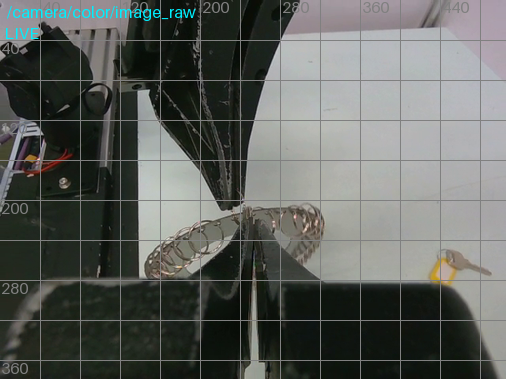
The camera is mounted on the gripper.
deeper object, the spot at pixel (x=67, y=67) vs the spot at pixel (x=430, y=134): spot at pixel (x=430, y=134)
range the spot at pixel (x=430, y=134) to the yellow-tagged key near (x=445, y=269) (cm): 23.9
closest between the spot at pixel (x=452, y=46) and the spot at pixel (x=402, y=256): spot at pixel (x=402, y=256)
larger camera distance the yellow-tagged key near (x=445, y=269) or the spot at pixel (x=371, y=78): spot at pixel (x=371, y=78)
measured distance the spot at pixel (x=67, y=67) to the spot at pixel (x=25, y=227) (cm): 19.4
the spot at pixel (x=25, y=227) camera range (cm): 36.1
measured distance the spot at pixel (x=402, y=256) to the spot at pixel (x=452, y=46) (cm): 54.6
